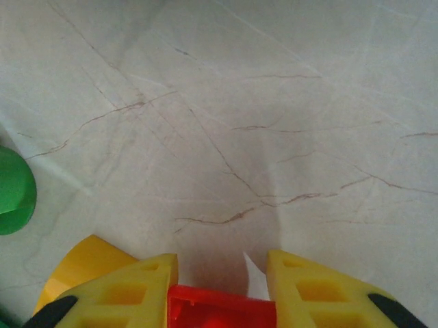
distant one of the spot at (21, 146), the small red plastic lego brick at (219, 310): spot at (21, 146)
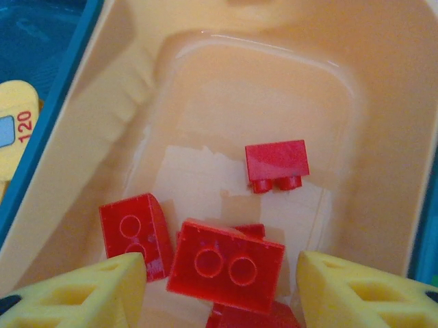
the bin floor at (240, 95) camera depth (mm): 181
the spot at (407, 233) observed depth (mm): 105
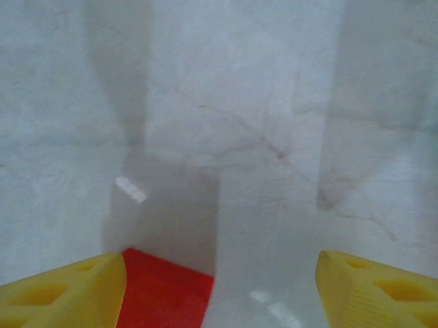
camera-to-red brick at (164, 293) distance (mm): 103
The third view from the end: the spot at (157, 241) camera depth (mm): 102
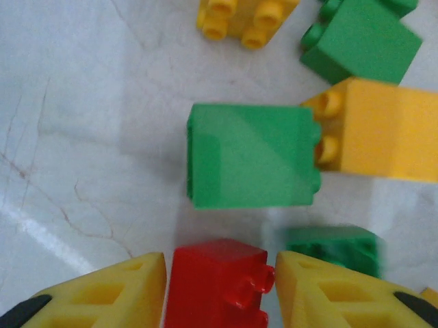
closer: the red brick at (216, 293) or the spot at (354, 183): red brick at (216, 293)
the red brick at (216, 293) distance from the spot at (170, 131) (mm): 63
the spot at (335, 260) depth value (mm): 89
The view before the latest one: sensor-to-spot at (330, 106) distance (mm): 96
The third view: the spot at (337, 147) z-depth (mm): 97
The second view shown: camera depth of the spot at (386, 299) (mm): 67
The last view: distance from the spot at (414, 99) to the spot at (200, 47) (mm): 82
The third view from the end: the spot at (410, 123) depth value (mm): 124
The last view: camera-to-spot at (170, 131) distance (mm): 109
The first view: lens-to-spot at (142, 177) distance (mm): 100
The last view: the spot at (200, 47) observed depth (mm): 111
